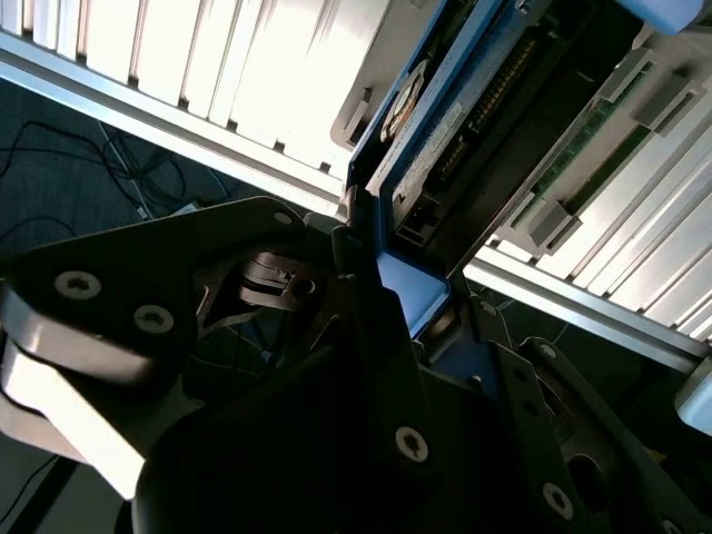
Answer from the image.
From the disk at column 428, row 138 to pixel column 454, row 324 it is 5.6 cm.
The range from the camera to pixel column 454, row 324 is 12.6 cm.
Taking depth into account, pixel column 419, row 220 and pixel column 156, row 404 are 8.5 cm apart.
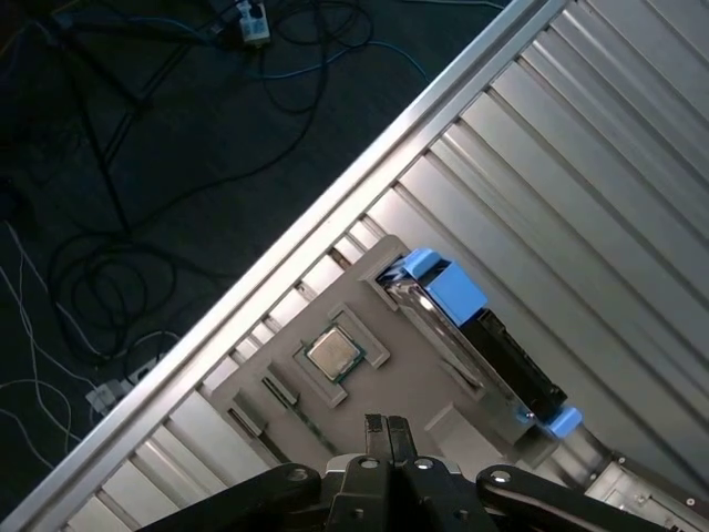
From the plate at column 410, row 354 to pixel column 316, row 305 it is 8.8 cm.
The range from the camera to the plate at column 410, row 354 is 36.6 cm.
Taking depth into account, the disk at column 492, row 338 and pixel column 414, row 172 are 19.9 cm apart.
